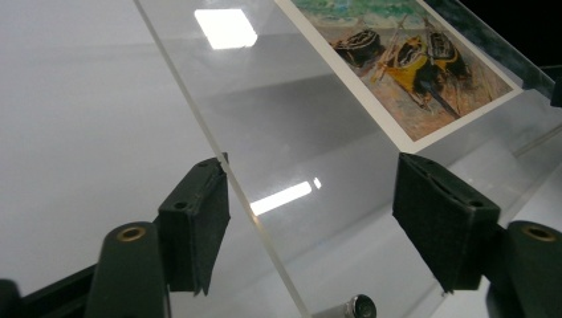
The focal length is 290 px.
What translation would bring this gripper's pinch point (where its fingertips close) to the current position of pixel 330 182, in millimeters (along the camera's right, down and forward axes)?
(24, 8, 83)

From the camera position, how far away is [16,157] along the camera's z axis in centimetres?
14.4

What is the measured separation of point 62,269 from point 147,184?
52 millimetres

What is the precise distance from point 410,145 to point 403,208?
3.07 inches

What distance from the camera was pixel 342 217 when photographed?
0.180 m

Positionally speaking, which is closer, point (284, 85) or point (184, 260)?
point (184, 260)

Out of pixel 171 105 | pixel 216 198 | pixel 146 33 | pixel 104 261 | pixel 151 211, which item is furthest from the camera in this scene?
pixel 146 33

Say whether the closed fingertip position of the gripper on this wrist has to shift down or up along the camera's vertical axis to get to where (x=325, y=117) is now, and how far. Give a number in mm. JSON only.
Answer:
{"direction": "up", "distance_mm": 42}

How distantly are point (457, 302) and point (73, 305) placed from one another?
0.190m

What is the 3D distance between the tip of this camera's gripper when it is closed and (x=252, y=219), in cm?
6.1

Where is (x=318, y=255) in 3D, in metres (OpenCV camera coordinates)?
(0.021, 0.053, 0.160)

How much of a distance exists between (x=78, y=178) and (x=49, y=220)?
24mm

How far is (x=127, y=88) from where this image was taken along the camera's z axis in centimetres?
19.4

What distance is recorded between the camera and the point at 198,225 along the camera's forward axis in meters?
0.070

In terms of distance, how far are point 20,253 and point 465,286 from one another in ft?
0.537

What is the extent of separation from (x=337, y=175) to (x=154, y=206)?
4.65 inches

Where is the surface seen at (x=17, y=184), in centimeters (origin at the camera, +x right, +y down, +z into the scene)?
(-12.5, 1.2, 13.6)

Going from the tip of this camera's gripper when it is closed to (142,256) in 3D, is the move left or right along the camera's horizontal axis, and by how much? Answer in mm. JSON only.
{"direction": "left", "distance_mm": 38}

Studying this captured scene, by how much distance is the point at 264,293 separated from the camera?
139 mm

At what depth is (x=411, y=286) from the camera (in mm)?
165

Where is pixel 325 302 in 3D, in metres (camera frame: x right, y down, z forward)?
(0.022, 0.073, 0.145)

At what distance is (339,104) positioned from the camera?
0.834 ft

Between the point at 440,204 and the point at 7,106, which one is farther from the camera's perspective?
the point at 7,106

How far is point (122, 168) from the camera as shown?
0.157m

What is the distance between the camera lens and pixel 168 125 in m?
0.185

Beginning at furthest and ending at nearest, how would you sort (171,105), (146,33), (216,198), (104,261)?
(146,33) > (171,105) > (216,198) > (104,261)

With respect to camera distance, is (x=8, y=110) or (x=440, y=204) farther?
(x=8, y=110)
